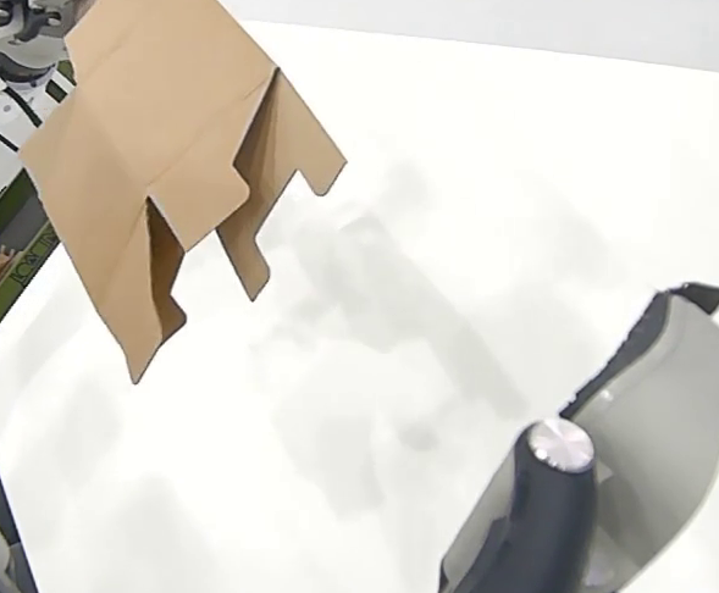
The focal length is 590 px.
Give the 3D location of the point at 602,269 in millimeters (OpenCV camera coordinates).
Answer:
(142, -18, 368)

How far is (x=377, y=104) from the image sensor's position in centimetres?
53.6

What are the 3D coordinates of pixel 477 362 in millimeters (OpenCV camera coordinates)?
(71, 40, 378)

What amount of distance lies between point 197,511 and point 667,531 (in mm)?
401

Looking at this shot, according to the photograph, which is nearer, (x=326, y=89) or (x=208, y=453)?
(x=208, y=453)

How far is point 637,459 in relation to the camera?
0.085 meters

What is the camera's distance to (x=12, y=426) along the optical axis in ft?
1.889

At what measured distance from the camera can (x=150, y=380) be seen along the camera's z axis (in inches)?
20.24

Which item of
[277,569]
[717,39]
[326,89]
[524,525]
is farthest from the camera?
[717,39]

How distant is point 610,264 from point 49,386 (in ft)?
1.753

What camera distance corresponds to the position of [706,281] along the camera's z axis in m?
0.337

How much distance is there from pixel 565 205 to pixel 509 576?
35.9cm

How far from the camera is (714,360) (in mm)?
89

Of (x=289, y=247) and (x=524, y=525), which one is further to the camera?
(x=289, y=247)

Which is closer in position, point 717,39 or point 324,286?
point 324,286

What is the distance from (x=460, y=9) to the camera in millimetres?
1468

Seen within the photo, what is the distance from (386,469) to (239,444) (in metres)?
0.124

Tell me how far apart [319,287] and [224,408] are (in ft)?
0.404

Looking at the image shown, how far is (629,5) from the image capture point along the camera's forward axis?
1.243 meters

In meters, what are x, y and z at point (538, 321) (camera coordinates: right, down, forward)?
(0.106, 0.013, 0.372)

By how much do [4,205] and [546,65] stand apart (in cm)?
115.3

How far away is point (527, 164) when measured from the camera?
0.428 meters

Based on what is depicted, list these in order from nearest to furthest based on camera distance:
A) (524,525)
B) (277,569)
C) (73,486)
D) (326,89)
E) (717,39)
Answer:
(524,525) < (277,569) < (73,486) < (326,89) < (717,39)
